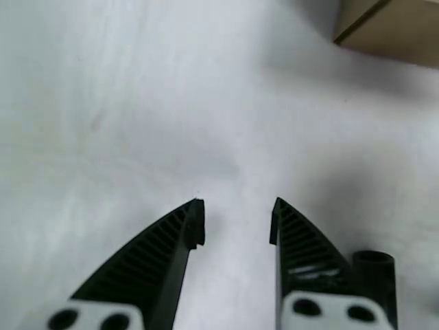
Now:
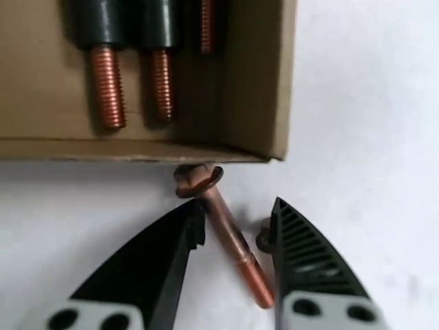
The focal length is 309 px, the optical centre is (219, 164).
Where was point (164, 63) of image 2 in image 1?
out of view
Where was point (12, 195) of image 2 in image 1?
[431, 114]
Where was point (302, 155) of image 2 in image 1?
out of view
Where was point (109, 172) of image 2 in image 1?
out of view
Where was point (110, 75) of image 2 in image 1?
out of view
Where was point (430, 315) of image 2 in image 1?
out of view
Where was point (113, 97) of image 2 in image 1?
out of view
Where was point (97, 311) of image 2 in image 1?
on the gripper
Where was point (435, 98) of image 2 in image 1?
out of view
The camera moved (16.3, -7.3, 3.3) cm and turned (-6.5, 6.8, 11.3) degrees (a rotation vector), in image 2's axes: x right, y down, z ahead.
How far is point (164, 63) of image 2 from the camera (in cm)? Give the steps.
Same point in image 1: out of view, so can't triangulate
Estimated depth ≈ 11.9 cm
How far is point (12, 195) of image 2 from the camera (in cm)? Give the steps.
Same point in image 1: (431, 114)
Lens distortion: small
With the camera's turn undone = (431, 114) rotated by (6.5, -6.8, -11.3) degrees = (370, 46)
Shift in x = 370 - 12 = 358 px
Pixels from centre = 370 - 219 = 151 px
Depth = (focal length * move right - pixels from centre * move ahead) / shift = (309 * 16.3 - 151 * 3.3) / 358 = (5036.7 - 498.3) / 358 = 4538.4 / 358 = 12.7 cm
